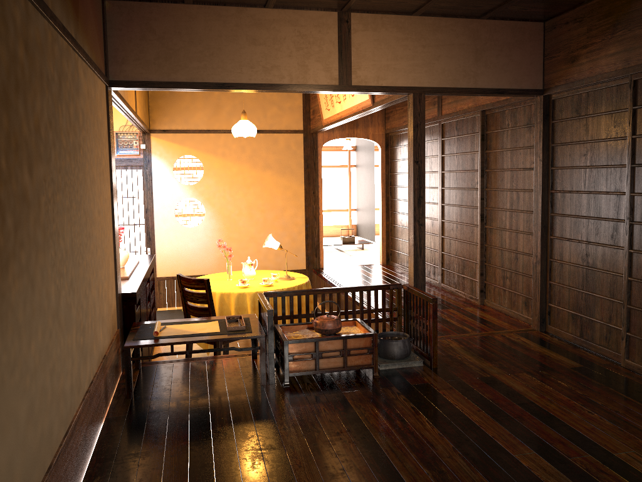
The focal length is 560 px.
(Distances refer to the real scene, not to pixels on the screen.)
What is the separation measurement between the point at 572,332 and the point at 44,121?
4071mm

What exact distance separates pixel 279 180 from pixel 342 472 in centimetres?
587

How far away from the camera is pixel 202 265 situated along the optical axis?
794 centimetres

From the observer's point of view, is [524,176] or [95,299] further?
[524,176]

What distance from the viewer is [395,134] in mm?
8110

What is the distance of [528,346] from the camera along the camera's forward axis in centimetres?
437

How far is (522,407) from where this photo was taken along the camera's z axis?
3.23 meters

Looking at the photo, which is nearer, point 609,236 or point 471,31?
point 609,236

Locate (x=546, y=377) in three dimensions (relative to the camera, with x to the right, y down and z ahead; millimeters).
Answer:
(1501, 1015, 3701)

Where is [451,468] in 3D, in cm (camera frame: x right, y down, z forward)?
(60, 113, 257)

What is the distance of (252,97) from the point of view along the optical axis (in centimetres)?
792

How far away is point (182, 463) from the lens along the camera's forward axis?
266cm

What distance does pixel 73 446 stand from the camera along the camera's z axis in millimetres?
2377

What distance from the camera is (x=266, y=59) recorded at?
4.10 metres

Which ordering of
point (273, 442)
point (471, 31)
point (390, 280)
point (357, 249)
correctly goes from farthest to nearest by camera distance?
point (357, 249) → point (390, 280) → point (471, 31) → point (273, 442)

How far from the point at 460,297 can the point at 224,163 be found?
3791 millimetres

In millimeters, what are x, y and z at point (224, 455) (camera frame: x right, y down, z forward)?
(-473, 1131, 2731)

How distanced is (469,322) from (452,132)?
2.27 metres

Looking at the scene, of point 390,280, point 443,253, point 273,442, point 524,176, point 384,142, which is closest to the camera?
point 273,442

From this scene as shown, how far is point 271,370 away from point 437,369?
116 cm

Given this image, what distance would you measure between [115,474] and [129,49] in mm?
2740

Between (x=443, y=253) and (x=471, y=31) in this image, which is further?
(x=443, y=253)

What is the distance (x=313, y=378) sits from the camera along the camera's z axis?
3.75 m
